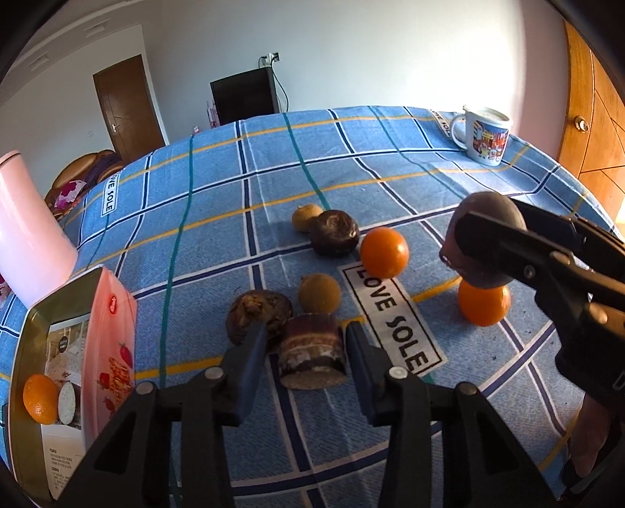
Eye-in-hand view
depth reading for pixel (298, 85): 48.0 inches
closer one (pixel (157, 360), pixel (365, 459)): pixel (365, 459)
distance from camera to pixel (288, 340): 4.3 inches
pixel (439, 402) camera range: 2.5 inches
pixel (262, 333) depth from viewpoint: 4.3 inches
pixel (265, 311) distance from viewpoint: 5.1 inches
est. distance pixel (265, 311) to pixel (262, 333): 0.9 inches
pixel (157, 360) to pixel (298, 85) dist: 65.1 inches
